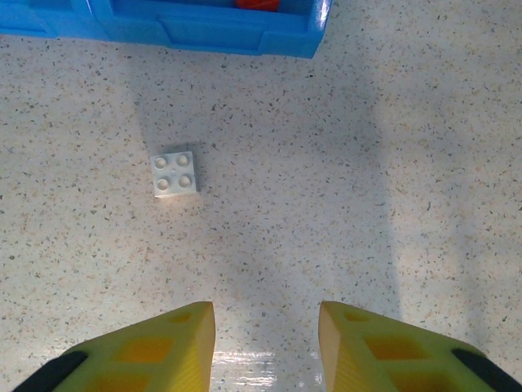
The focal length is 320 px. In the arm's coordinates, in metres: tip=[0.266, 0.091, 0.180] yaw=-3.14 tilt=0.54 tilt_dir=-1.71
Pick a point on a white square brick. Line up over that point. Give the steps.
White square brick: pixel (175, 173)
Going straight down, the gripper lands at: (248, 258)
Gap right in the image: about -0.055 m
Gap up in the image: about 0.066 m
Image right, in the arm's axes = (cos(yaw), sin(yaw)) = (cos(-3.14), sin(-3.14)) = (-1.000, -0.002)
Image up, in the arm's axes = (-sin(yaw), cos(yaw)) = (0.002, -1.000)
Move = gap right * image right + gap up * image up = -0.055 * (-1.000, -0.002) + 0.066 * (0.002, -1.000) = (0.055, -0.066) m
Goal = tip + move = (0.266, 0.091) + (0.055, -0.066) = (0.321, 0.025) m
Distance to move = sqrt(0.055^2 + (-0.066)^2) = 0.086 m
Lined up already (within 0.02 m)? 0.086 >= 0.02, so no
